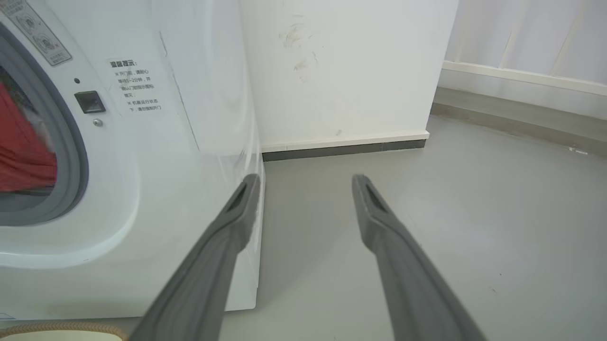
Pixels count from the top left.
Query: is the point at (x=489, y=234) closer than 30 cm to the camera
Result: no
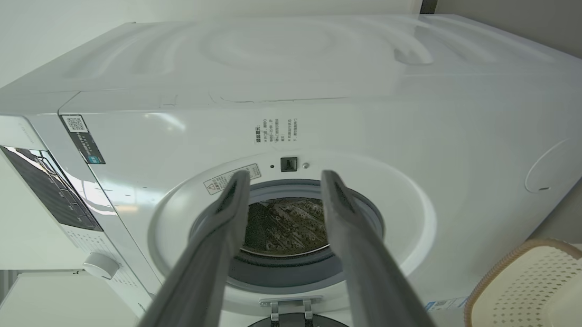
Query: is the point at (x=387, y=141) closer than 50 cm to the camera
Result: yes
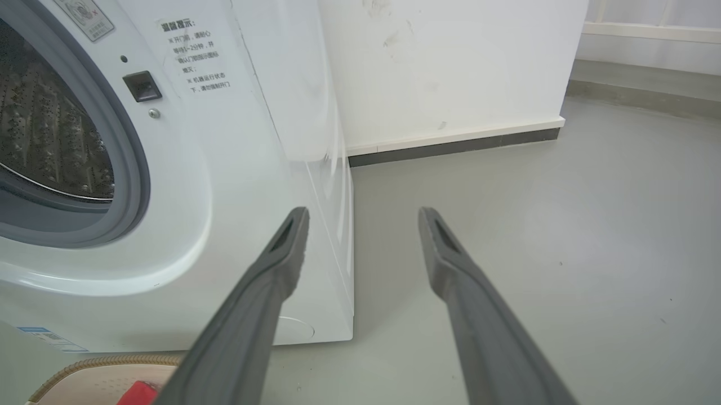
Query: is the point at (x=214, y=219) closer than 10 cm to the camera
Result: no
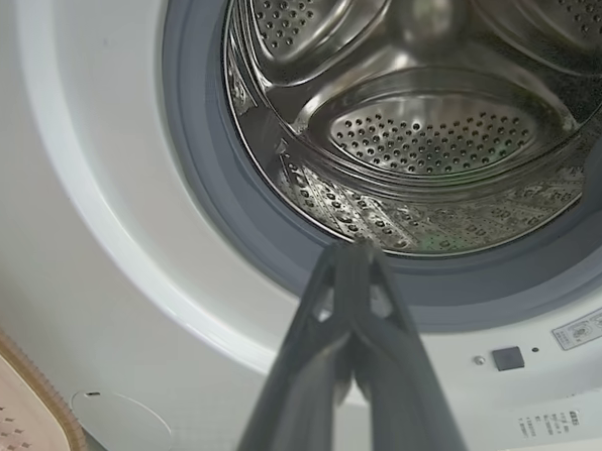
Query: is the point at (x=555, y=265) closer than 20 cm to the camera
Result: no
